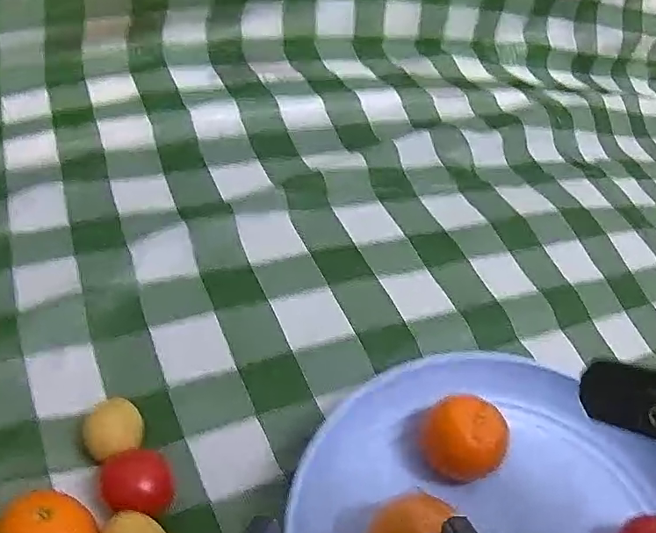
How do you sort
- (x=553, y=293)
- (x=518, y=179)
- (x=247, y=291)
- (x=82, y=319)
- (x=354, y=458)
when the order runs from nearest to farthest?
1. (x=354, y=458)
2. (x=82, y=319)
3. (x=247, y=291)
4. (x=553, y=293)
5. (x=518, y=179)

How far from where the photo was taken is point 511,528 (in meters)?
0.252

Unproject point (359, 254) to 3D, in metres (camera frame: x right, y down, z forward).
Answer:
(0.017, -0.007, 0.355)

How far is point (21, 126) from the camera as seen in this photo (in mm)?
383

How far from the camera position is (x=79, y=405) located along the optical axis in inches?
10.28

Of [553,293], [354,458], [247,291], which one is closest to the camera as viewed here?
[354,458]

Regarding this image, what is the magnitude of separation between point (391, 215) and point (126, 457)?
216mm

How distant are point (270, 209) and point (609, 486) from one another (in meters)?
0.231

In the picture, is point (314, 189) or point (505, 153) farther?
point (505, 153)

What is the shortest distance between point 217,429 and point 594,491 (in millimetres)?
173

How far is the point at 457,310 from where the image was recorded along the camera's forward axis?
33.8cm

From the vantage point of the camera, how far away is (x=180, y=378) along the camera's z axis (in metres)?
0.281

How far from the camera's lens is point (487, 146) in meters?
0.457

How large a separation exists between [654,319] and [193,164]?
30.2cm

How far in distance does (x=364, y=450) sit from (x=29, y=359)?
0.154 meters

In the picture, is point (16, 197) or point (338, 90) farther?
point (338, 90)

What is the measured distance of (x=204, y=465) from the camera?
25.5cm

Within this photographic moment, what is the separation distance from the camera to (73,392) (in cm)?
26.4

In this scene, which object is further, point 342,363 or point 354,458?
point 342,363

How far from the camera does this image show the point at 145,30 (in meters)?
0.440

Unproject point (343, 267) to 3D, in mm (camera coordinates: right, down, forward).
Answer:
(8, 0, 345)

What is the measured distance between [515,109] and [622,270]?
169 millimetres

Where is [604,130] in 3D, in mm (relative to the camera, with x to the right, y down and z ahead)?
(239, -126, 531)
